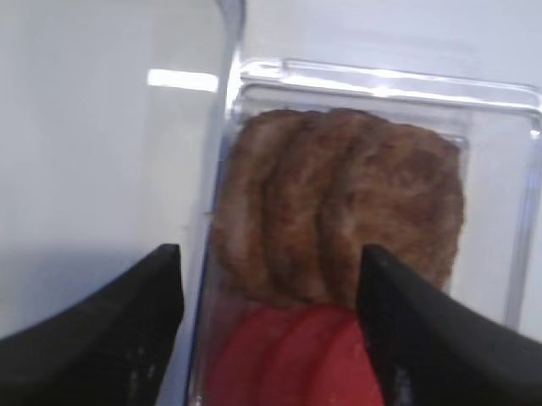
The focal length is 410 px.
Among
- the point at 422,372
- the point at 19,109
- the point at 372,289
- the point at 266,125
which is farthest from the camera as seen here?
the point at 19,109

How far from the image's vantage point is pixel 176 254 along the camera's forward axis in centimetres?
11.2

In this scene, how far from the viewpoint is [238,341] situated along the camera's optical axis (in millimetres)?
188

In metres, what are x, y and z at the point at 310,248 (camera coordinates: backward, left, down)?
(-0.160, -0.014, 0.023)

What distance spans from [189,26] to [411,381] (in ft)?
0.62

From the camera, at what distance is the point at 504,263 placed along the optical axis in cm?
22.5

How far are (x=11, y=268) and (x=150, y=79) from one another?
119 millimetres

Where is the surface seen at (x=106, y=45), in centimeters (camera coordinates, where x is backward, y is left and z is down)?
(-20.9, 8.4, -7.3)

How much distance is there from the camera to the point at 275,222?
0.515ft

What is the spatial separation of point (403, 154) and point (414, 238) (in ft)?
0.13

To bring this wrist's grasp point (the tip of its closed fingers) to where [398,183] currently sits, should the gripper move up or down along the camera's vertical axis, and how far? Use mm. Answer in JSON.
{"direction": "up", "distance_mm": 28}

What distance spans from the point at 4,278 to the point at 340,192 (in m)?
0.18

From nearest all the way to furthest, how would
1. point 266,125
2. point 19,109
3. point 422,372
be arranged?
1. point 422,372
2. point 266,125
3. point 19,109

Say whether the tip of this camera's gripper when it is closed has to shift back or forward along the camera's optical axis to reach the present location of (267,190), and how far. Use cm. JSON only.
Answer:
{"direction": "forward", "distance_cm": 3.6}

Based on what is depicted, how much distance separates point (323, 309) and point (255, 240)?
58 mm

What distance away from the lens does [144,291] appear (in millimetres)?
90

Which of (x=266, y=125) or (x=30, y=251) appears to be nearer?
(x=266, y=125)

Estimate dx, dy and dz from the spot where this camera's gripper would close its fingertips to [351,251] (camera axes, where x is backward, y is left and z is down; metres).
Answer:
(-0.036, -0.031, -0.002)

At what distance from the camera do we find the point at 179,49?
0.21 metres

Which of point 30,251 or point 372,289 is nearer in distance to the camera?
point 372,289

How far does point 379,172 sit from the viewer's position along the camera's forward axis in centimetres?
16.5

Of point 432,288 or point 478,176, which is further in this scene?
point 478,176

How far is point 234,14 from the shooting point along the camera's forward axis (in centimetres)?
21.1

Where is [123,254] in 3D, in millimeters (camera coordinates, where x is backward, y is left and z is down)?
(-214, 77, 33)

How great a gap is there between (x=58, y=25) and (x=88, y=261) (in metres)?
0.12

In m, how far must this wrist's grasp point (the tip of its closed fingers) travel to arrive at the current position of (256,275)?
0.04

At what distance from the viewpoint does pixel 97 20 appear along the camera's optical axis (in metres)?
0.21
